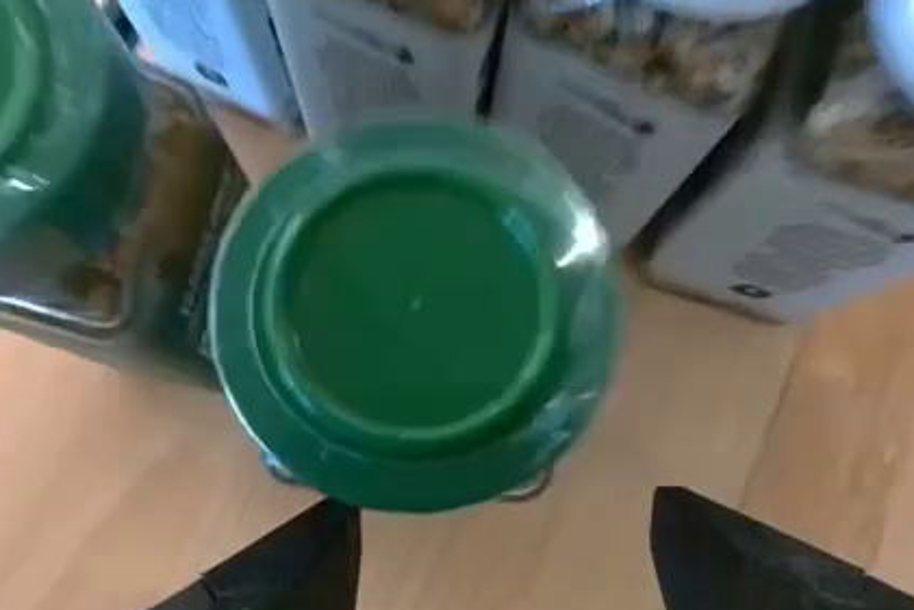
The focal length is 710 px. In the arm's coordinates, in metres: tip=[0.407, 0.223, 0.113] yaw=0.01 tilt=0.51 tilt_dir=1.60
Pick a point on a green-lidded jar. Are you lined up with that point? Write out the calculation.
Green-lidded jar: at (411, 315)
Where the gripper would land: (481, 516)
Error right in the image: about -0.012 m
Error up in the image: about 0.022 m
Image right, in the arm's axes = (cos(yaw), sin(yaw)) = (cos(0.01), sin(0.01)) = (1.000, 0.010)
Image up, in the arm's axes = (-sin(yaw), cos(yaw)) = (-0.010, 1.000)
Move = error right * image right + error up * image up = -0.012 * (1.000, 0.010) + 0.022 * (-0.010, 1.000) = (-0.012, 0.022) m
Target = tip + move = (0.407, 0.223) + (-0.012, 0.022) = (0.395, 0.245) m
Distance to move = sqrt((-0.012)^2 + 0.022^2) = 0.025 m
Lined up (within 0.02 m)? 0.025 >= 0.02, so no
